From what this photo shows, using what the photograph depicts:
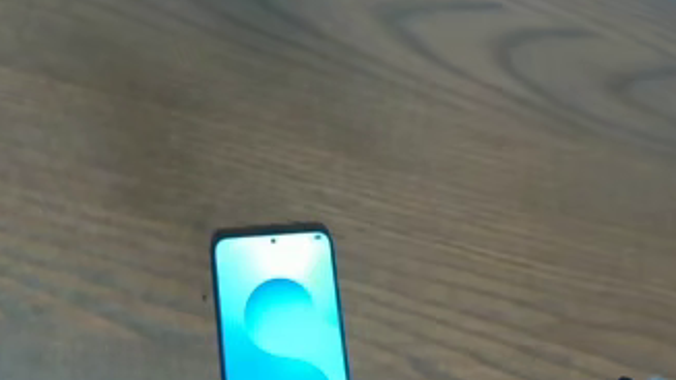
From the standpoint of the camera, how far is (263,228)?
1.360 feet

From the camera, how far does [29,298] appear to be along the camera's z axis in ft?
1.181

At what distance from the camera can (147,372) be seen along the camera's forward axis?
0.372 m

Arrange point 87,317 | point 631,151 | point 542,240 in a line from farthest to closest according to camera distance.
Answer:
point 631,151, point 542,240, point 87,317

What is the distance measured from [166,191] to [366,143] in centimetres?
13.8

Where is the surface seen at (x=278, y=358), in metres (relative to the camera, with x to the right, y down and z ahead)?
(-0.036, 0.098, 0.391)

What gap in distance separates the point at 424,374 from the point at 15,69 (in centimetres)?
31.2

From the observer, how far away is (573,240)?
49.4 centimetres

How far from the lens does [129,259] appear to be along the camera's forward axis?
384mm

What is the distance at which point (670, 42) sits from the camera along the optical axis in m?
0.580

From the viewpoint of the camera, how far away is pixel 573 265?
0.488 metres

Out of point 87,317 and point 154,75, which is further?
point 154,75

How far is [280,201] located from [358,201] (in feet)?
0.175

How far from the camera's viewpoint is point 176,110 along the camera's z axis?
0.416 metres

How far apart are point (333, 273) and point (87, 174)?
159mm

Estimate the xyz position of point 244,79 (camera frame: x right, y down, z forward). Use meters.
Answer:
(-0.061, -0.072, 0.437)

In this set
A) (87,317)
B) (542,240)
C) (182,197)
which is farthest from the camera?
(542,240)

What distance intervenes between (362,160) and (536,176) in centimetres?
13.6

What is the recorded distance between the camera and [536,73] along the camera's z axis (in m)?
0.521

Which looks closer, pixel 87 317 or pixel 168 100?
pixel 87 317

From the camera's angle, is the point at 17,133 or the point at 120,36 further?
the point at 120,36

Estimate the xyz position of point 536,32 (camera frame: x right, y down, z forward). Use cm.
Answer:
(15.4, -12.4, 53.2)

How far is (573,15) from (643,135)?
111 mm
